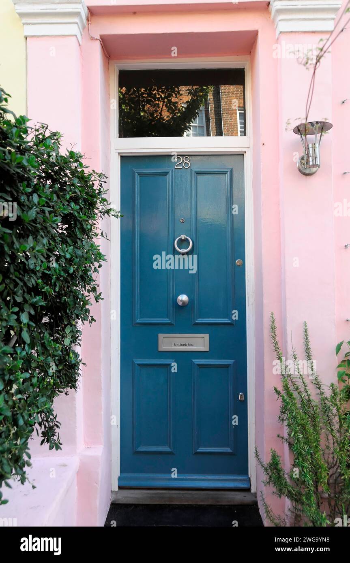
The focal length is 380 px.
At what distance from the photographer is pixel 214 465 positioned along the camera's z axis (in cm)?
285

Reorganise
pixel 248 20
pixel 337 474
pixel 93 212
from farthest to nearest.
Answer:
pixel 248 20
pixel 337 474
pixel 93 212

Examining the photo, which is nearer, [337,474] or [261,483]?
[337,474]

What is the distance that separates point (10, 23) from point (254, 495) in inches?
148

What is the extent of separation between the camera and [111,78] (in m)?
2.94

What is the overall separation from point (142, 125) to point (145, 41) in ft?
1.84

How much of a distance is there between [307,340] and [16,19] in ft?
9.49

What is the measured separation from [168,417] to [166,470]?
401 mm

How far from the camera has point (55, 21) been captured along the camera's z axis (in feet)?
8.28

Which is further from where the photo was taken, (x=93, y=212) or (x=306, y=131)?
(x=306, y=131)

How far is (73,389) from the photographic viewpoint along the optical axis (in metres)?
2.42

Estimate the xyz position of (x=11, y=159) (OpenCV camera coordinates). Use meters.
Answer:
(-0.56, -0.42, 1.29)

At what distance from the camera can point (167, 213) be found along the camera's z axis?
2938 mm

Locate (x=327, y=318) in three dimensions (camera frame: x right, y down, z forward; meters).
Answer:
(1.00, 0.25, 2.47)

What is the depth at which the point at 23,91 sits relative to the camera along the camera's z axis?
101 inches

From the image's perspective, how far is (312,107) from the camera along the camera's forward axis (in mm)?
2514

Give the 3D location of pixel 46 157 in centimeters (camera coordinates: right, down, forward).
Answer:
(-54, -52, 157)

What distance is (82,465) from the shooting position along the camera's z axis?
8.11 feet

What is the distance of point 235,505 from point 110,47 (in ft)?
11.4

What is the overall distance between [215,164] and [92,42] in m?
1.21

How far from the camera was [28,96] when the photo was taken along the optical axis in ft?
8.36

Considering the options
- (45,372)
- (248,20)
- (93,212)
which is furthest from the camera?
(248,20)

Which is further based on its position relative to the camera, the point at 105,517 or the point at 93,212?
the point at 105,517
